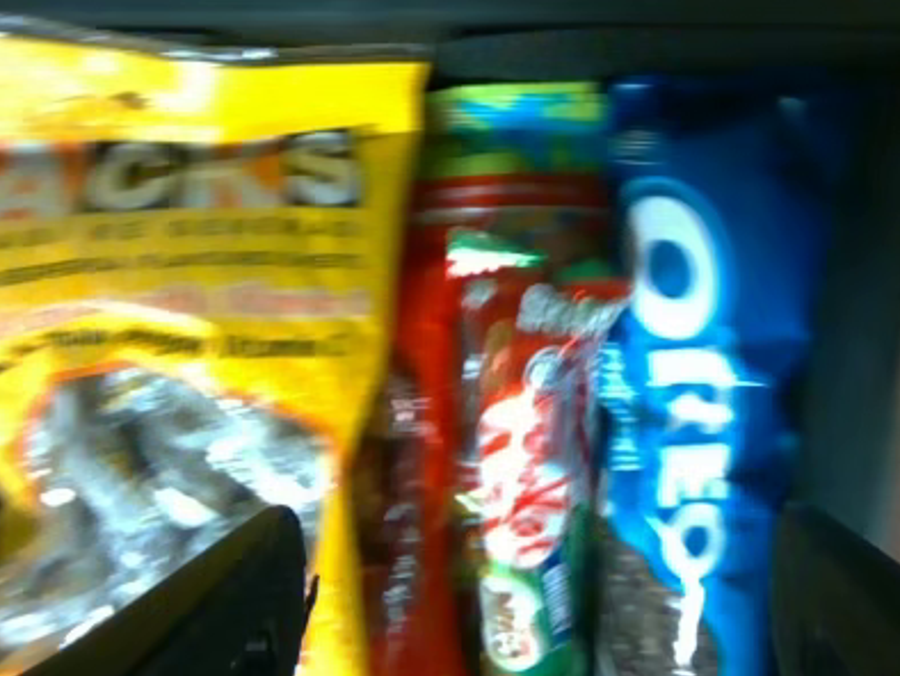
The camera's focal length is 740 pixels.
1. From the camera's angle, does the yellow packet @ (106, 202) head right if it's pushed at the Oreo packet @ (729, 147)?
yes
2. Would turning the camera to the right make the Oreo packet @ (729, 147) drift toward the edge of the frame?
no
